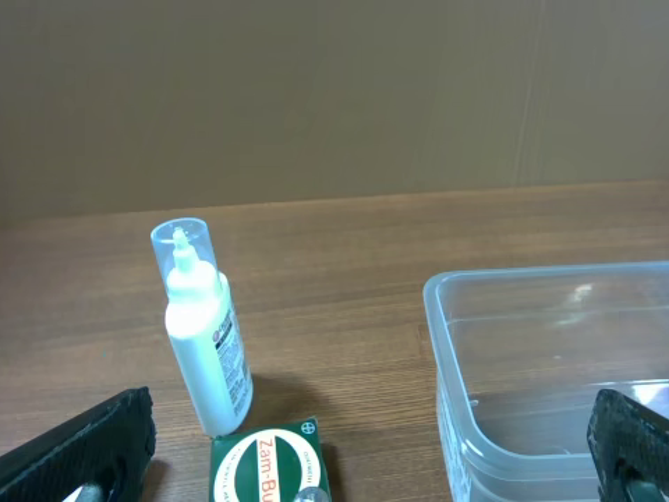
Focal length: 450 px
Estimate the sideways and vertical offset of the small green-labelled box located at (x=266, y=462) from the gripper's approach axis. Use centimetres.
Move 5.8 cm to the left and 13.7 cm down.

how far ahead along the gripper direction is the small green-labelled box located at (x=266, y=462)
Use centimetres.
That'd be 9.8 cm.

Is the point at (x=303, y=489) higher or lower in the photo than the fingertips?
The point at (x=303, y=489) is lower in the photo.

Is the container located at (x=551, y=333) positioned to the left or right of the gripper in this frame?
For the container located at (x=551, y=333), it's right.

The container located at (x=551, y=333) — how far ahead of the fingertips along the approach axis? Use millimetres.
169 mm along the approach axis.

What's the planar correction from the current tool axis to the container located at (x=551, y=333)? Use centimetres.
Aligning the claw with the container located at (x=551, y=333) in the gripper frame takes 11.4 cm to the right and 10.4 cm down.

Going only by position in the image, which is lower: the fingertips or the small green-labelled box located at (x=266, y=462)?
The small green-labelled box located at (x=266, y=462) is lower in the image.

